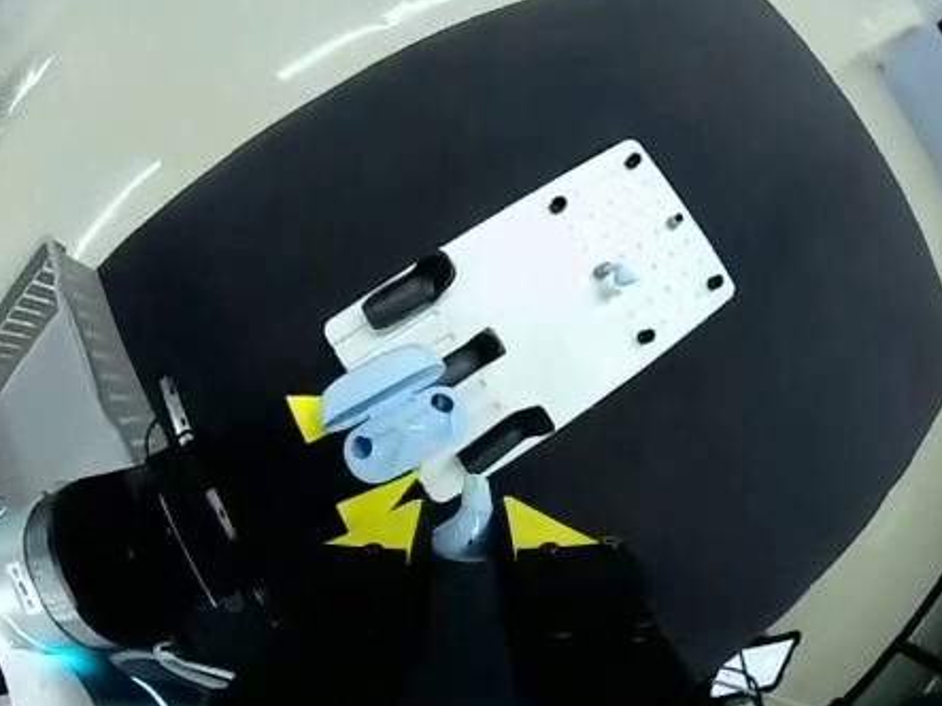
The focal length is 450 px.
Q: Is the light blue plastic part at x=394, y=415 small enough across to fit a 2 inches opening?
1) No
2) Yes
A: 2
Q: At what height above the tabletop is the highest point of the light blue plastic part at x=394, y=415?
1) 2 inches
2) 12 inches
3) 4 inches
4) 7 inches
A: 4
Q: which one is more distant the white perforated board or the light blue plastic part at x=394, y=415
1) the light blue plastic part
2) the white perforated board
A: 2
